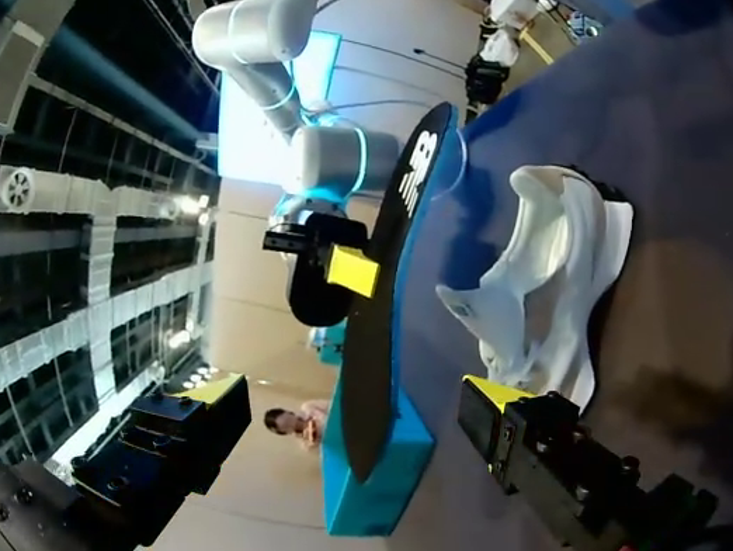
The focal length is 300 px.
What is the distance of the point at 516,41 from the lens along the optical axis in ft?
4.990

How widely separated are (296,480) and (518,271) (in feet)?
7.959

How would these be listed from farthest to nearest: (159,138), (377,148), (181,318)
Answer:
(181,318) > (159,138) > (377,148)

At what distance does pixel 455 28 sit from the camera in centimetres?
188.3

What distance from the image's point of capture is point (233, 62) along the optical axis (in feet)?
1.174

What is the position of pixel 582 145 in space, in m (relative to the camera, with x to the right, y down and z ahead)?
(0.261, -0.153, 0.262)

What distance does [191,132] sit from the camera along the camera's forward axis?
166.82 inches

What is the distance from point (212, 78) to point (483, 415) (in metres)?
5.980

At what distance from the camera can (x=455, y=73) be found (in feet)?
6.640

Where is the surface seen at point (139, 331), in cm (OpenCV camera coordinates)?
(-394.5, 100.4, 402.1)

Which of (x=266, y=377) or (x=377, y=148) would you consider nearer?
(x=377, y=148)

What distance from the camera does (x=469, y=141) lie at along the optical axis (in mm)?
589

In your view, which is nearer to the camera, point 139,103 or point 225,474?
point 225,474

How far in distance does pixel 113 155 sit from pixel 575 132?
15.171 ft

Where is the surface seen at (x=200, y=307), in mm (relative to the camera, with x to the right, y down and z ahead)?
(-3433, 674, 5444)

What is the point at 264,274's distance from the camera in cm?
237.1

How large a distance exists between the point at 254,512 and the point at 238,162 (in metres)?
2.443

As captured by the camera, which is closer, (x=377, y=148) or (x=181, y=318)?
(x=377, y=148)

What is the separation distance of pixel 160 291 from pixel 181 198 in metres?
1.769

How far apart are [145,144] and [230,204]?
2.900 metres

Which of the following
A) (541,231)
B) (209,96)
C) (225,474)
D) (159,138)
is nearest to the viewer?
(541,231)

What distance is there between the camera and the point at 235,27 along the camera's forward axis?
0.288 meters

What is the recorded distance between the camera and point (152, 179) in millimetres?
3741
